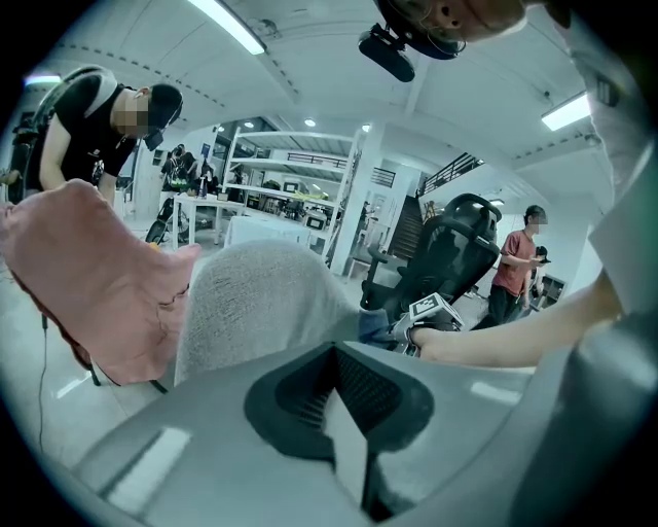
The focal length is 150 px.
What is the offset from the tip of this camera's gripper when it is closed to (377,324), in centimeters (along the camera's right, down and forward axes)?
(11.3, 9.8, 26.2)

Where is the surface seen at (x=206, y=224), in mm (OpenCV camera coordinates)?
(-2685, -876, 2786)

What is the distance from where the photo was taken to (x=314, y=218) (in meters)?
2.12

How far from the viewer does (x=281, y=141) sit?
1957mm

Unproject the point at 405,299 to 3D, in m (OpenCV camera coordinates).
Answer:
(0.395, 0.177, 0.761)

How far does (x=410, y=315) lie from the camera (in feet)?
0.89

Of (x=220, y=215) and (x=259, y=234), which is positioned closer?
(x=259, y=234)

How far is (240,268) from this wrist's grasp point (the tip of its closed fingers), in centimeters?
18.8

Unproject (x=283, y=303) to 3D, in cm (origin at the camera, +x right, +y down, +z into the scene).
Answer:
(-9.3, 7.5, 29.6)

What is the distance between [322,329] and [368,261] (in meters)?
1.77

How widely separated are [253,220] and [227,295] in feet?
4.50

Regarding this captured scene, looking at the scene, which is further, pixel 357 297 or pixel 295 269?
pixel 357 297

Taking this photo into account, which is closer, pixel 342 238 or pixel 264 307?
pixel 264 307

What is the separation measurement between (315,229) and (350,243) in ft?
1.95

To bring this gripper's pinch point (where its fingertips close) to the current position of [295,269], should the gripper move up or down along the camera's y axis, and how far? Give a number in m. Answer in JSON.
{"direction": "up", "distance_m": 0.046}

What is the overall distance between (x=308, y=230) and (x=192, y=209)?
134.4 centimetres

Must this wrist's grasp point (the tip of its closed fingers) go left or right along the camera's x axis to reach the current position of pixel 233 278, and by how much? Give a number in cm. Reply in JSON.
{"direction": "left", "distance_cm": 15.2}

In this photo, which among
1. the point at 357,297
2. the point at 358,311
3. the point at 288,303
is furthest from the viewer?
the point at 357,297

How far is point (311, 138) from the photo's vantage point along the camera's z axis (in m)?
1.72

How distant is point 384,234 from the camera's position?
4162mm

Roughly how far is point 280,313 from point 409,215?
593.3 centimetres

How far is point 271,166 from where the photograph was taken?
80.56 inches

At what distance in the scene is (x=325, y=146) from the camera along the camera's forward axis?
6.277 feet

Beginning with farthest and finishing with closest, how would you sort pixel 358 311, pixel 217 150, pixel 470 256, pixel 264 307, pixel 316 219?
pixel 217 150 > pixel 316 219 > pixel 470 256 > pixel 358 311 > pixel 264 307

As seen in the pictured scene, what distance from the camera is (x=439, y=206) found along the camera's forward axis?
4658mm

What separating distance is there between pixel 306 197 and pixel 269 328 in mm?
1834

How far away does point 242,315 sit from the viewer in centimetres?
22.7
